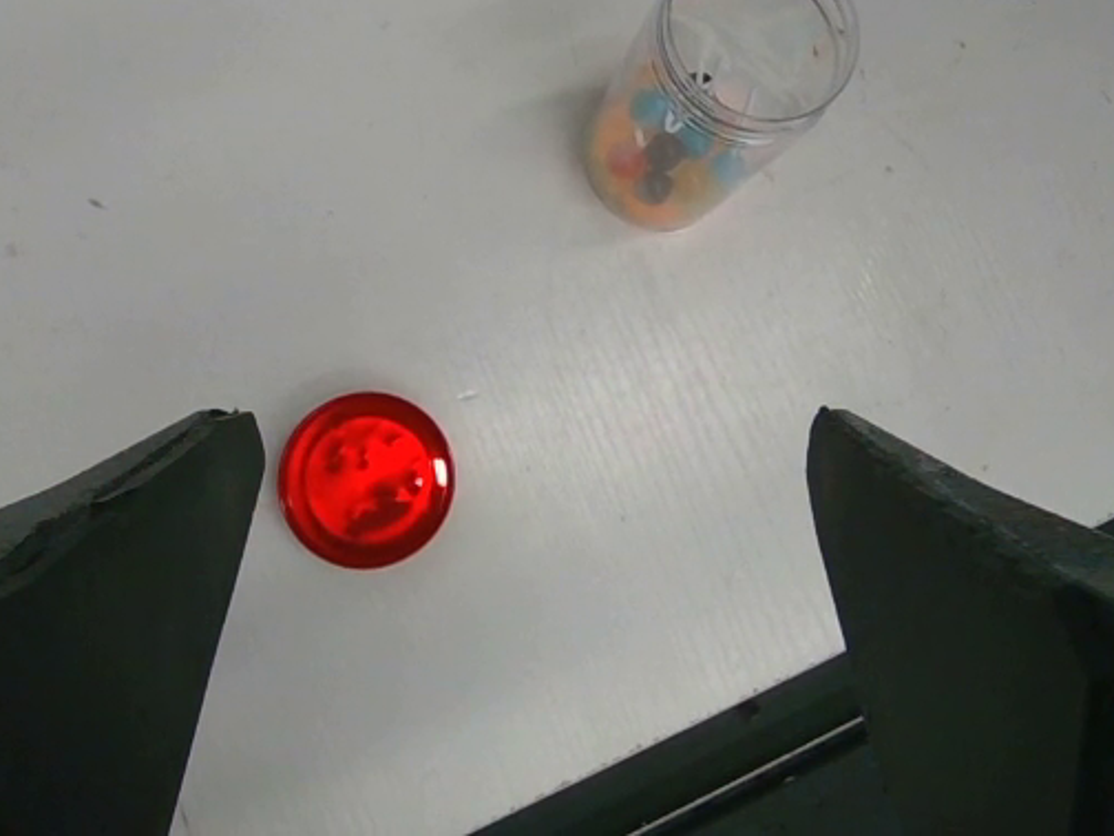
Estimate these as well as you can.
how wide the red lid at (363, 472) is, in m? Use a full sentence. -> From the image, the width of the red lid at (363, 472) is estimated at 0.06 metres.
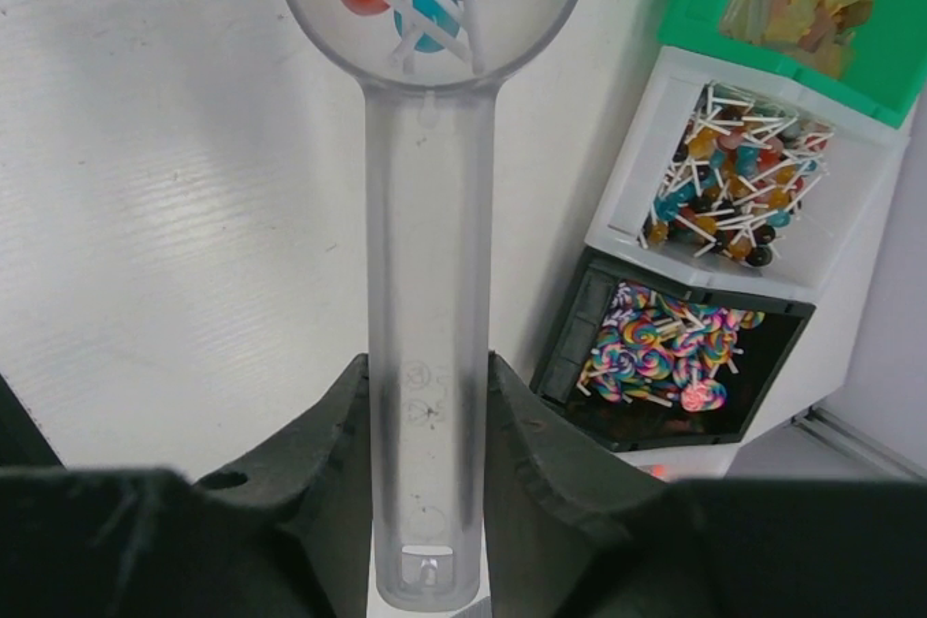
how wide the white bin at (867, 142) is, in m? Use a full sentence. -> From the image, the width of the white bin at (867, 142) is estimated at 0.12 metres.
